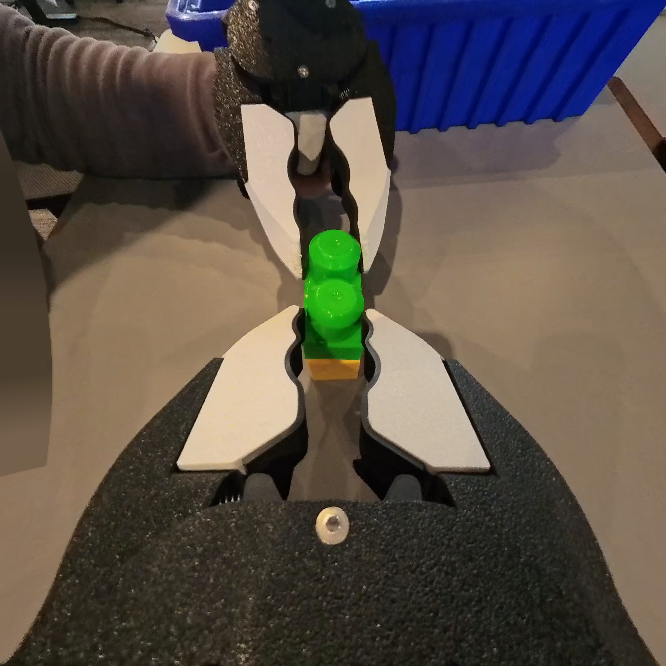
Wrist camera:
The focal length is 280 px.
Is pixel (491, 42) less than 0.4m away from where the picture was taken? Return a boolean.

true

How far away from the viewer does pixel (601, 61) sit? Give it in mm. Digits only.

261

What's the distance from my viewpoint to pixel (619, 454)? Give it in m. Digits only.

0.173

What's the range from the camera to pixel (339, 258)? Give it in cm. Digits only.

14.0

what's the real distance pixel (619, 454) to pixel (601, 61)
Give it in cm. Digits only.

34.8

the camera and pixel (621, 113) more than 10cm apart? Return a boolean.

true

